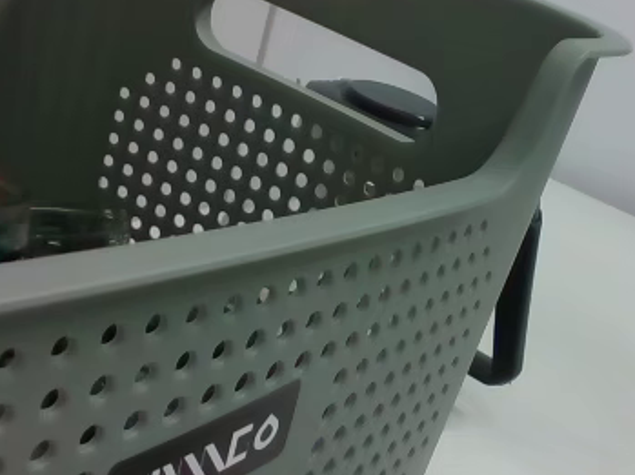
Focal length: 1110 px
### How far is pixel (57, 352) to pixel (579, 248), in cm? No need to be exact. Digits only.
63

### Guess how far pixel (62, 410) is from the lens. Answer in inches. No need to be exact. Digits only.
7

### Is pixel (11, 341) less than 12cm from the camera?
no

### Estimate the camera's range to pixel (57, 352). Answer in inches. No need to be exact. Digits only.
7

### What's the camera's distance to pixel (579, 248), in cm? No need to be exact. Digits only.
77

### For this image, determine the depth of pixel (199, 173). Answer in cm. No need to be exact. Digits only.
46

